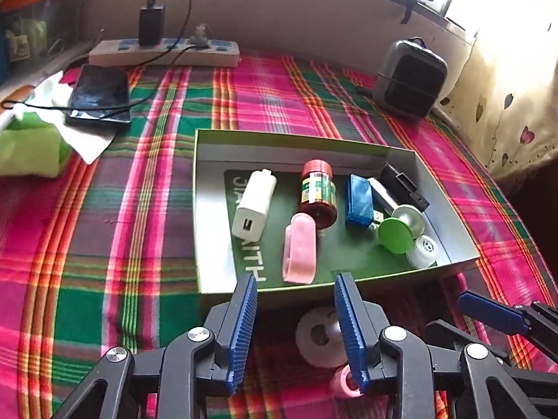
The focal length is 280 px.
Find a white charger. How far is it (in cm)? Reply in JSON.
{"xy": [255, 203], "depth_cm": 18.1}
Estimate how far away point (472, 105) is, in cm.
57.8
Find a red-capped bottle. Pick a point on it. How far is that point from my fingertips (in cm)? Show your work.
Where the fingertips would meet: pixel (292, 281), depth: about 13.1 cm
Red-capped bottle: pixel (317, 193), depth: about 21.5 cm
Forward = object depth - fingertip depth = 21.5 - 13.1 = 8.4 cm
Right of the fingertips: about 1.9 cm
Down from the fingertips: about -4.7 cm
Total distance = sqrt(forward^2 + right^2 + down^2) = sqrt(8.4^2 + 1.9^2 + (-4.7)^2) = 9.8 cm
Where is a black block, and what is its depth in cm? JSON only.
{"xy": [405, 185], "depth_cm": 26.6}
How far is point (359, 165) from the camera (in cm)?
29.3
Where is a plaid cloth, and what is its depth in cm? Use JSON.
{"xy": [67, 263], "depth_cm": 14.5}
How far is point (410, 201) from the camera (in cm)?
26.3
